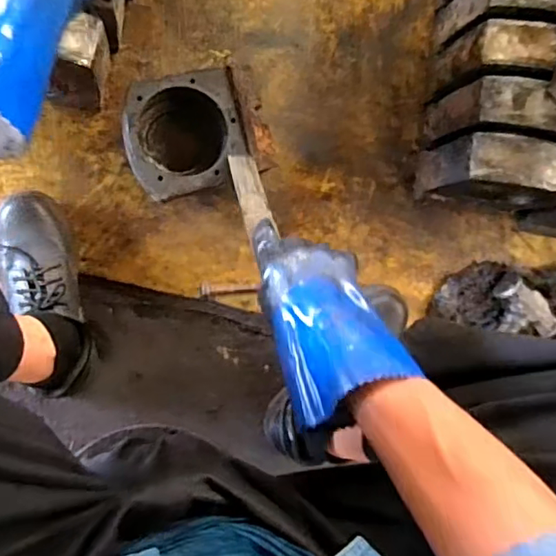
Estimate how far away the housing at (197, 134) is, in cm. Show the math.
Edges: (123, 142), (260, 107)
True size ≈ 19.6 cm
Size in pixels = √((260 − 123)² + (142 − 107)²) = 141 px
Focal length ≈ 540 px
Distance from the camera = focal length × true size ÷ size in pixels = 540 × 19.6 ÷ 141 = 75.1 cm
